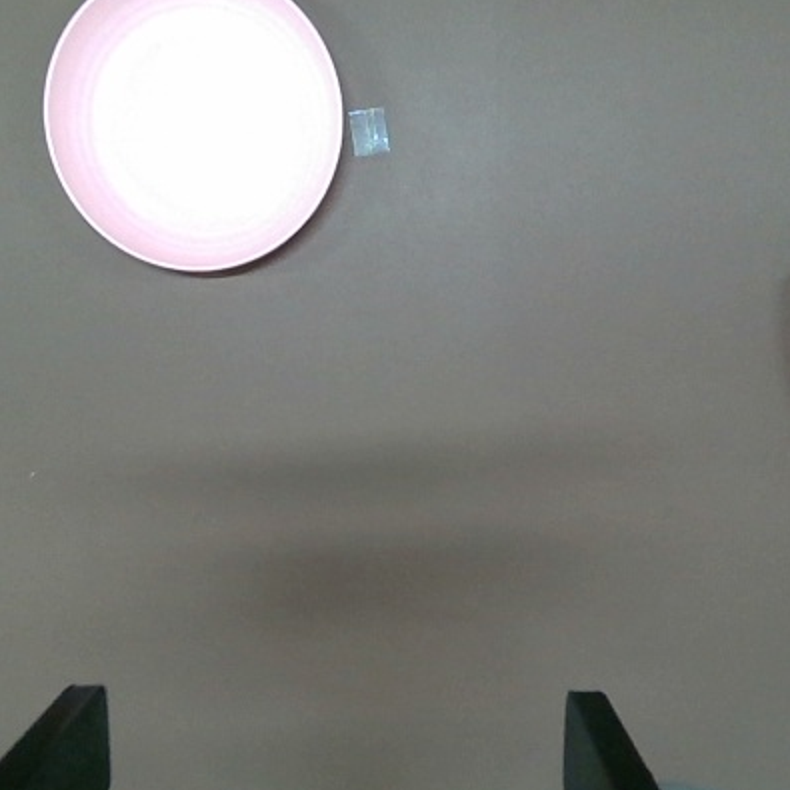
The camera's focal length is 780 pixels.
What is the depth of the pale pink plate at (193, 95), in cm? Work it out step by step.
True size ≈ 19.6 cm
Edge pixels: (45, 115), (341, 115)
Apparent size = 341 - 45 = 296 px
Distance from the camera = focal length · true size / apparent size = 780 · 19.6 / 296 = 51.6 cm
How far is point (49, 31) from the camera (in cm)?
52.5
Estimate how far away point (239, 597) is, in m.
0.592
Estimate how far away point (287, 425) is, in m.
0.570
